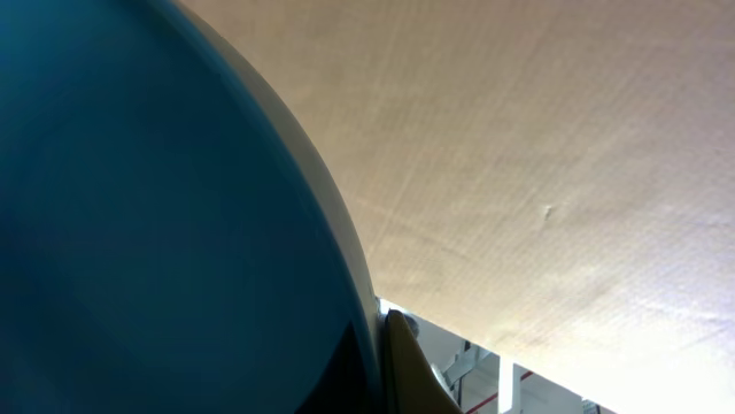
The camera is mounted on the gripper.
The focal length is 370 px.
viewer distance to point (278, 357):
12.5 centimeters
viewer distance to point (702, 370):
32.9 centimeters
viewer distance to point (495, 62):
23.8 centimeters
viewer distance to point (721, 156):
22.7 centimeters
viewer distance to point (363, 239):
37.4 centimeters
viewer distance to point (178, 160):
11.1 centimeters
